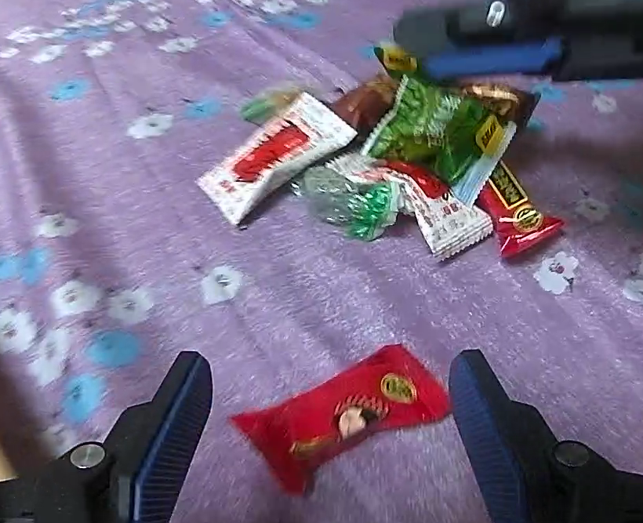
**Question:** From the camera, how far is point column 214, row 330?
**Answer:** The z-distance from the camera to point column 214, row 330 is 0.179 metres.

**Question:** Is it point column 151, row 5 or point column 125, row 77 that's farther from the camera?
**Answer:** Seen from the camera, of point column 151, row 5 and point column 125, row 77 the further one is point column 151, row 5.

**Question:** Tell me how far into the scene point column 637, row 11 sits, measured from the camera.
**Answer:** The z-distance from the camera to point column 637, row 11 is 0.095 metres.

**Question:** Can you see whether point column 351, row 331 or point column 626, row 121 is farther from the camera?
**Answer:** Of the two, point column 351, row 331 and point column 626, row 121, the farther is point column 626, row 121.

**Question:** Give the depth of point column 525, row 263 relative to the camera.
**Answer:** The distance from the camera to point column 525, row 263 is 0.201 metres.

